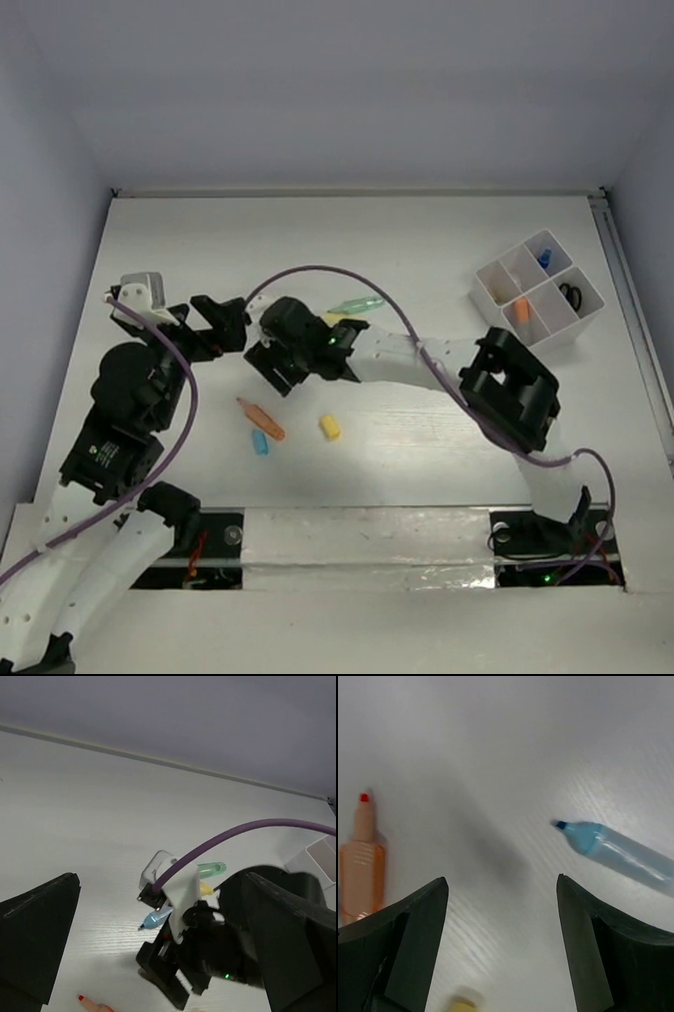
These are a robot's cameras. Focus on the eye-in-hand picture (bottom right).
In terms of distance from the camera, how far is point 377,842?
18.4 cm

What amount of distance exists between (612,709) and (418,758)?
125mm

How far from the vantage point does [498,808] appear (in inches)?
7.10

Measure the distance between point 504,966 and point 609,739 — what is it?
170mm

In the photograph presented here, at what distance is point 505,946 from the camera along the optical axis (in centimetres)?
19.7

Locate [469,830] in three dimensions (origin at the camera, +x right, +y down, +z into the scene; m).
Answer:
(-0.024, -0.009, 0.183)

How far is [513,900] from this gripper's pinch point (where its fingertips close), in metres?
0.046

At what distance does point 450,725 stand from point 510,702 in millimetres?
39

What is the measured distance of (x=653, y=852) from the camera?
0.184 metres

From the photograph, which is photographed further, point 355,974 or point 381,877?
point 381,877

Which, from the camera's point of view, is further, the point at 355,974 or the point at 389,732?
the point at 389,732

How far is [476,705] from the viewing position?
0.170m

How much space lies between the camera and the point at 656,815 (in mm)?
181

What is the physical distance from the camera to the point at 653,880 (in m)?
0.187

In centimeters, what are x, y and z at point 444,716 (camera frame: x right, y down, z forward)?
(-3.8, -7.8, 17.1)

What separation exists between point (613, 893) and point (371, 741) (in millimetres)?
188

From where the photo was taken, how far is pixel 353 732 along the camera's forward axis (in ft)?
0.566

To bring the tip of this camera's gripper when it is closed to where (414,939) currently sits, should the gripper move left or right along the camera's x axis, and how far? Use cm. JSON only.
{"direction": "left", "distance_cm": 3.1}

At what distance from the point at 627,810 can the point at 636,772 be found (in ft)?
0.080

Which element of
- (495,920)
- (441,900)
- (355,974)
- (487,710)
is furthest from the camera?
(495,920)

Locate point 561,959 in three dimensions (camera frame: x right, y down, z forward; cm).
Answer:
(4.0, 8.3, 19.8)

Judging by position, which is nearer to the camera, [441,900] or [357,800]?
[441,900]

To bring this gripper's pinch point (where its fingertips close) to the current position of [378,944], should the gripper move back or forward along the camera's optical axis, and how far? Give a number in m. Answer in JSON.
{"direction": "back", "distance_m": 0.076}

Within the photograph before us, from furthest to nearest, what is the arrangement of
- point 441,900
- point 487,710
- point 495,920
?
1. point 495,920
2. point 487,710
3. point 441,900

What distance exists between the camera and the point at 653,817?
18.1 cm

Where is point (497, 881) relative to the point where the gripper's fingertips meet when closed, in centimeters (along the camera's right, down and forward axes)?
(-0.3, 0.6, 4.0)

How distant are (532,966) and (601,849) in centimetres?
9.8
